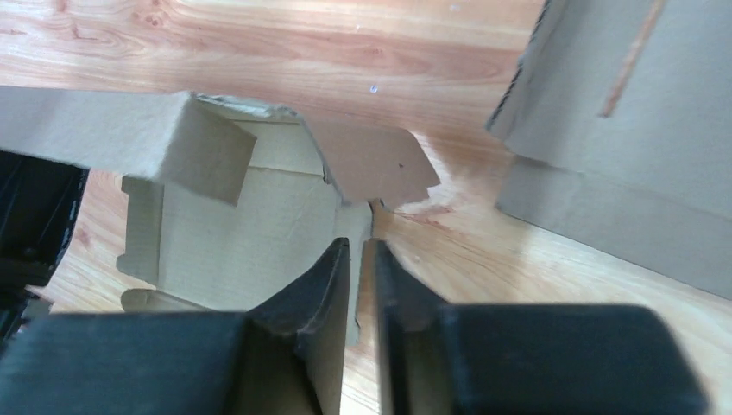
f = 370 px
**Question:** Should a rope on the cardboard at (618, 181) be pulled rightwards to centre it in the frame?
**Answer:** no

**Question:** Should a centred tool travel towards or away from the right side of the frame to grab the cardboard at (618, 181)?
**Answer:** towards

